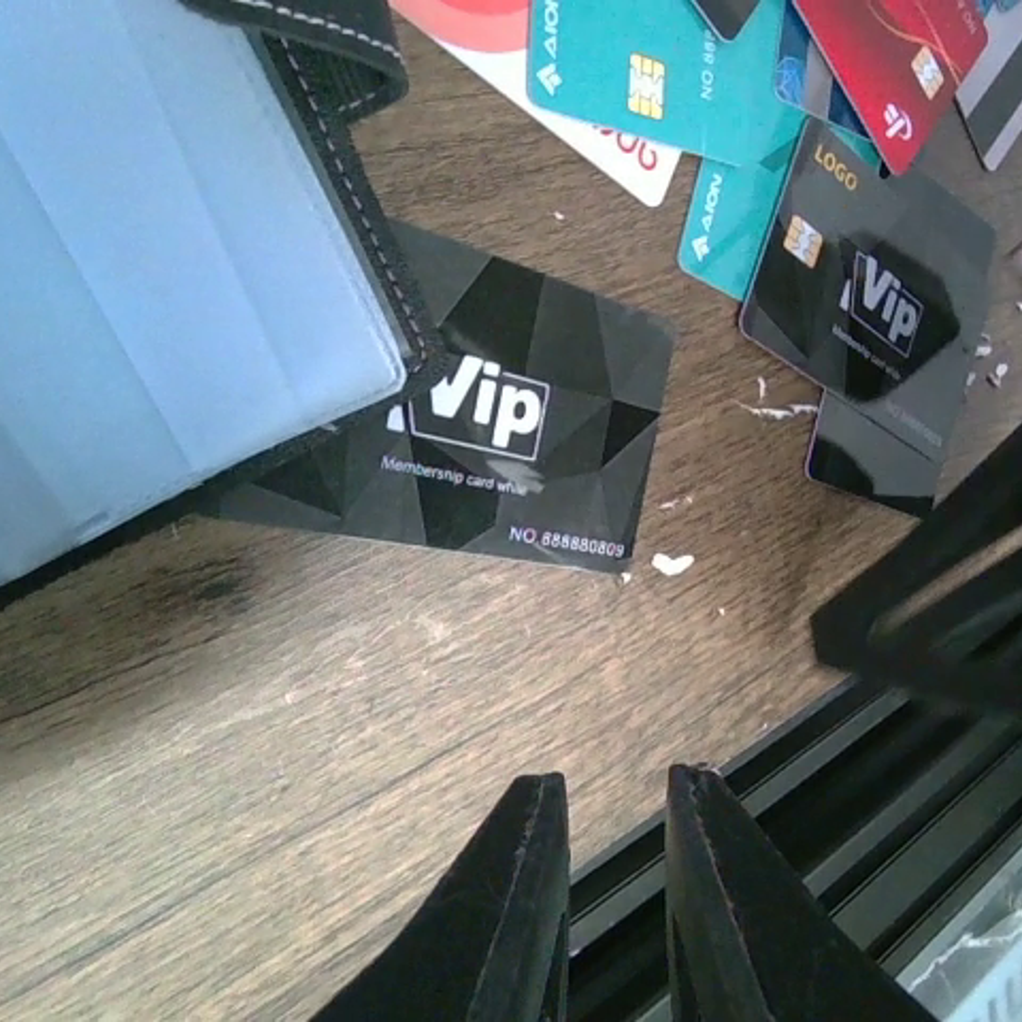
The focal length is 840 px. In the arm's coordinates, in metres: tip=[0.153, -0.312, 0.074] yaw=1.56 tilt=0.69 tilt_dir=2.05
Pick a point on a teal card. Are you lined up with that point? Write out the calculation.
Teal card: pixel (639, 69)
Where the gripper would land if it went straight down: (396, 674)
Error right in the image ≈ 0.052 m
Error up in the image ≈ 0.113 m
Image right, in the arm's axes = (cos(yaw), sin(yaw)) = (cos(1.56), sin(1.56)) = (0.011, 1.000)
Image up, in the arm's axes = (-sin(yaw), cos(yaw)) = (-1.000, 0.011)
Move = error right · image right + error up · image up = 0.052 · (0.011, 1.000) + 0.113 · (-1.000, 0.011) = (-0.112, 0.053) m
New position = tip + move = (0.153, -0.312) + (-0.112, 0.053) = (0.041, -0.259) m
Distance to move = √((-0.112)² + 0.053²) = 0.124 m
Lined up (within 0.02 m)? 0.124 ≥ 0.02, so no
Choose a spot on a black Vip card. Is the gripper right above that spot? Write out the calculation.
Black Vip card: pixel (522, 458)
Where the gripper would land if it went straight down: (396, 674)
Error right in the image ≈ 0.026 m
Error up in the image ≈ 0.037 m
Image right, in the arm's axes = (cos(yaw), sin(yaw)) = (cos(1.56), sin(1.56)) = (0.011, 1.000)
Image up, in the arm's axes = (-sin(yaw), cos(yaw)) = (-1.000, 0.011)
Move = error right · image right + error up · image up = 0.026 · (0.011, 1.000) + 0.037 · (-1.000, 0.011) = (-0.037, 0.026) m
New position = tip + move = (0.153, -0.312) + (-0.037, 0.026) = (0.116, -0.286) m
Distance to move = √((-0.037)² + 0.026²) = 0.045 m
Lined up (within 0.02 m)? 0.045 ≥ 0.02, so no
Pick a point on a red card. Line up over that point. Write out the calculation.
Red card: pixel (899, 54)
Where the gripper would land if it went straight down: (396, 674)
Error right in the image ≈ 0.130 m
Error up in the image ≈ 0.132 m
Image right, in the arm's axes = (cos(yaw), sin(yaw)) = (cos(1.56), sin(1.56)) = (0.011, 1.000)
Image up, in the arm's axes = (-sin(yaw), cos(yaw)) = (-1.000, 0.011)
Move = error right · image right + error up · image up = 0.130 · (0.011, 1.000) + 0.132 · (-1.000, 0.011) = (-0.131, 0.131) m
New position = tip + move = (0.153, -0.312) + (-0.131, 0.131) = (0.022, -0.181) m
Distance to move = √((-0.131)² + 0.131²) = 0.185 m
Already lined up (within 0.02 m)? 0.185 ≥ 0.02, so no
